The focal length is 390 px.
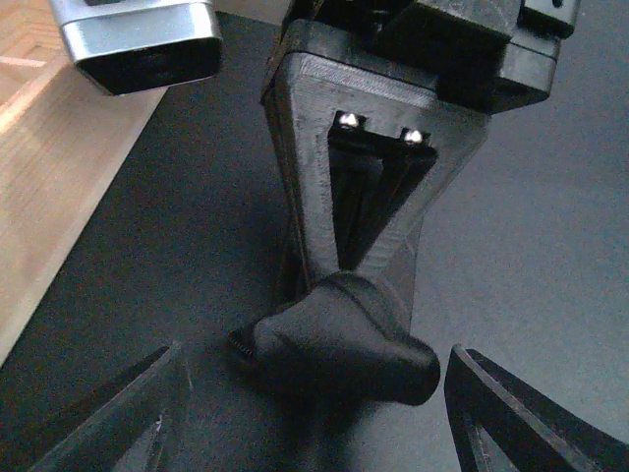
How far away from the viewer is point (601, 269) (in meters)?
0.18

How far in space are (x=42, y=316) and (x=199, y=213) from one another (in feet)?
0.22

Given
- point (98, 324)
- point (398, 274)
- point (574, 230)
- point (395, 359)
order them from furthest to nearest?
point (574, 230)
point (398, 274)
point (98, 324)
point (395, 359)

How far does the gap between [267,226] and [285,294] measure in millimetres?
34

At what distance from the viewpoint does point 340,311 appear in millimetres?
103

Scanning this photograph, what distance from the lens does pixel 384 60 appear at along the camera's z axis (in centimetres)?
10.4

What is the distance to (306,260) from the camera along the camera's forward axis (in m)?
0.12

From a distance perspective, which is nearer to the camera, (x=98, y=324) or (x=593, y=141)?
(x=98, y=324)

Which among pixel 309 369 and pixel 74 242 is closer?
pixel 309 369

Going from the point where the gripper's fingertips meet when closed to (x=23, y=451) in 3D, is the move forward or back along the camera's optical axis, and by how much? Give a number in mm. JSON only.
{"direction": "back", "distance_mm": 43}

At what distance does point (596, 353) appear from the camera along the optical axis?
149 mm

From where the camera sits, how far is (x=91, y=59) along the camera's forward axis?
98 mm

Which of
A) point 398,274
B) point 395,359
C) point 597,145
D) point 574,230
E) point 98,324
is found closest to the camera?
point 395,359

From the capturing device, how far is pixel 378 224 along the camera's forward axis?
0.415 ft

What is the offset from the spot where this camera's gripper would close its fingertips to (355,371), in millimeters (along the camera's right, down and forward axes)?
(10, 1, 5)

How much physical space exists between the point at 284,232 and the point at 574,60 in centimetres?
29.2

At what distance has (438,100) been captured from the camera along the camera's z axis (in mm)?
115

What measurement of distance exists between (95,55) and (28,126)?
0.04m

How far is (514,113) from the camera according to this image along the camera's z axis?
246mm

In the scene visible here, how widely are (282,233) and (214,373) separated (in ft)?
0.21

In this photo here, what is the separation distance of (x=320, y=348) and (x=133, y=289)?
0.08 metres

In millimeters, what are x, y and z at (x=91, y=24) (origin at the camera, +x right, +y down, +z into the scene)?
(-56, -54, 96)

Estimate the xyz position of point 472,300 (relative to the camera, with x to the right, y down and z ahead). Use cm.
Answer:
(6.4, 2.5, 15.7)

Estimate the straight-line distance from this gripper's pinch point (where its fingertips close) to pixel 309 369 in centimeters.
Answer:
0.6

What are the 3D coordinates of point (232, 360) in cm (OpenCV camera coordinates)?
(-2.8, 4.1, 13.1)

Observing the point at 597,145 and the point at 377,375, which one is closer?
the point at 377,375

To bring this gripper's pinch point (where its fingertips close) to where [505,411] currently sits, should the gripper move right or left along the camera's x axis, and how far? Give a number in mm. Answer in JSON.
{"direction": "right", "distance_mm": 33}
